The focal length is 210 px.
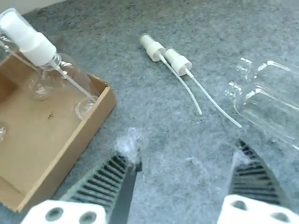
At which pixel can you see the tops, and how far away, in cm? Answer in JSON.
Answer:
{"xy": [154, 50], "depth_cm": 28.6}

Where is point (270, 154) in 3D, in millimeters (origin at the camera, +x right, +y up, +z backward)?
(135, -47, -236)

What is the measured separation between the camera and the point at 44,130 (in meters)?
0.271

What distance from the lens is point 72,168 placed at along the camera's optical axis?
25.0 centimetres

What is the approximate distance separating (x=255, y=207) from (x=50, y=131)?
25.7 cm

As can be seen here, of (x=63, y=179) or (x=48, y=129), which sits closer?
(x=63, y=179)

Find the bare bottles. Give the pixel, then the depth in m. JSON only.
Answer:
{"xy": [269, 100], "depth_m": 0.263}

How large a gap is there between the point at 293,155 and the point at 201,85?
0.132 meters

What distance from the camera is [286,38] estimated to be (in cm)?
29.9

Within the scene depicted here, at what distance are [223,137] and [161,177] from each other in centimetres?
8.6

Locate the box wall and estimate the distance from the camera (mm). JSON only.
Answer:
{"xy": [80, 140], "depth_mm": 236}

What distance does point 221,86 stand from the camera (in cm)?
27.7

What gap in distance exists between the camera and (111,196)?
0.083 m

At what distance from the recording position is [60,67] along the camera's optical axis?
0.194m

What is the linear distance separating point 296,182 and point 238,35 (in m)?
0.207

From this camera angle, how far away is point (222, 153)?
0.793 feet

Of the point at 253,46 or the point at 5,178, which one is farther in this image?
the point at 253,46

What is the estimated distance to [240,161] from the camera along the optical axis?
9.6cm

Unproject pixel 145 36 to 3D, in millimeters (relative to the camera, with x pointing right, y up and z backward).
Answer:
(-6, 108, -303)

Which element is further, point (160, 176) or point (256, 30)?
point (256, 30)
